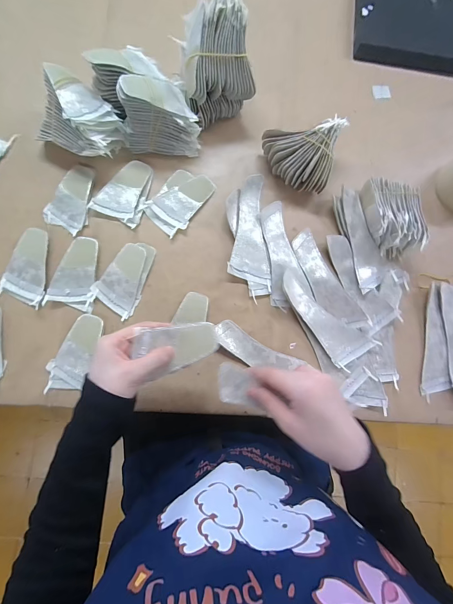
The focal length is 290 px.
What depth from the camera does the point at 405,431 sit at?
44.32 inches

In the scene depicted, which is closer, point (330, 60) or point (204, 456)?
point (204, 456)

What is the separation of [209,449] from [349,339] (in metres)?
0.25

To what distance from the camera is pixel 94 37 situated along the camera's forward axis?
45.6 centimetres

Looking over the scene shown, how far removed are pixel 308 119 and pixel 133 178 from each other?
11.87 inches

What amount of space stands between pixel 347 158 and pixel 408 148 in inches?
4.29

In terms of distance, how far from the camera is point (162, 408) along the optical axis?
40.2 centimetres

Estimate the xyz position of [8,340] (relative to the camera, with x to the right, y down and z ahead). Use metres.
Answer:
(-0.290, 0.051, 0.390)

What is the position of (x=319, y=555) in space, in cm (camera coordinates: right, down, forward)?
(7.3, 19.9, 23.0)

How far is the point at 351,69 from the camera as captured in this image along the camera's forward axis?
499 mm

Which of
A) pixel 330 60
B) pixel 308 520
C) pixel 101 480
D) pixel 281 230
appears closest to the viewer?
pixel 308 520

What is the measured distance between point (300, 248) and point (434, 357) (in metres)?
0.26

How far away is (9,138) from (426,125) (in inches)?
26.08

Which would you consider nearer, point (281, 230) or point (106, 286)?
point (106, 286)

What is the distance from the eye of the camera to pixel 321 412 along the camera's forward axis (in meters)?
0.29

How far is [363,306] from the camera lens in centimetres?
44.4

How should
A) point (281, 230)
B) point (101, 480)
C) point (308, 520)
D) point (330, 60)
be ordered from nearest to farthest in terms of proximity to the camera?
point (308, 520)
point (101, 480)
point (281, 230)
point (330, 60)

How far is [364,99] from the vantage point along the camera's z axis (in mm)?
500

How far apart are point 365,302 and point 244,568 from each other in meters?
0.36

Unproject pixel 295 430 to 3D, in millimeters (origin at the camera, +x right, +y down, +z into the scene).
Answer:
(71, 132, 300)

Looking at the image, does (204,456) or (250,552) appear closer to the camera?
(250,552)

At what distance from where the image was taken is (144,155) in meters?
0.44

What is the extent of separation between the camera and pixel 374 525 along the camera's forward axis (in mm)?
293
